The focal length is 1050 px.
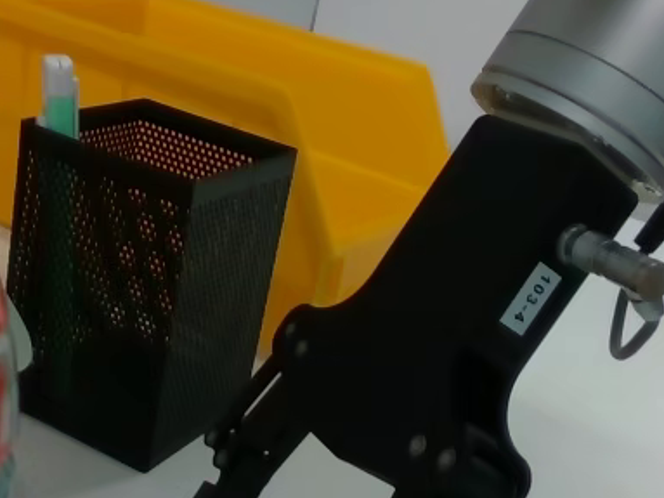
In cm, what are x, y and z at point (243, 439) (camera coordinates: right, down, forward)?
(-2.5, 5.4, 29.8)

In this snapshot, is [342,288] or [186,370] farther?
[342,288]

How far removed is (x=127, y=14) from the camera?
1.955 ft

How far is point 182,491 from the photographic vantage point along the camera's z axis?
362mm

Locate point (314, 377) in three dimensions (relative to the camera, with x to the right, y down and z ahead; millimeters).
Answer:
(-4, 32, 264)

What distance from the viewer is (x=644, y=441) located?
0.478m

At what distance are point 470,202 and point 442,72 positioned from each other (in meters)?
0.659

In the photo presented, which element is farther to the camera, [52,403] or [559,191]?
[52,403]

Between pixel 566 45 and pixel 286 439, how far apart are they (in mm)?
127

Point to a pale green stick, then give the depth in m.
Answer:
(56, 94), 0.347 m

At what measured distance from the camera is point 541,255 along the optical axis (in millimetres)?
245

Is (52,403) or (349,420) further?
(52,403)

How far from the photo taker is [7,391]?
181 millimetres

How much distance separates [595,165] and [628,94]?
0.69 inches

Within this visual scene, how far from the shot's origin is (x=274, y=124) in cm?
43.9

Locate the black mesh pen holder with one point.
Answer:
(148, 281)

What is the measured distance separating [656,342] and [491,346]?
0.377 metres

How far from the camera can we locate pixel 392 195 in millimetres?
559

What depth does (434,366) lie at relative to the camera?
0.246 metres
